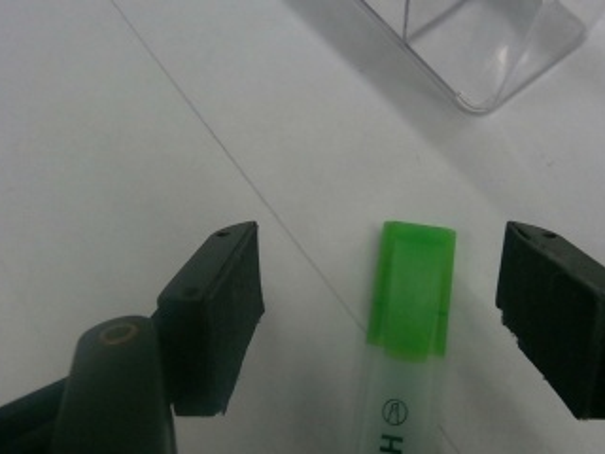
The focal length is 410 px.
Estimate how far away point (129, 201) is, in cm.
15.5
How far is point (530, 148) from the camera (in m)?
0.147
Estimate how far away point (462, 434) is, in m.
0.127
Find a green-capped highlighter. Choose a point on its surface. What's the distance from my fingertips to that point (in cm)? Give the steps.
Where the fingertips would meet: pixel (375, 250), depth ≈ 11.2 cm
Green-capped highlighter: pixel (407, 337), depth ≈ 12.1 cm
Ahead = object depth - fingertip depth = 12.1 - 11.2 = 0.9 cm
Right of the fingertips ≈ 1.0 cm
Down from the fingertips ≈ 2.6 cm
Total distance = √(ahead² + right² + down²) = √(0.9² + 1.0² + 2.6²) = 2.9 cm
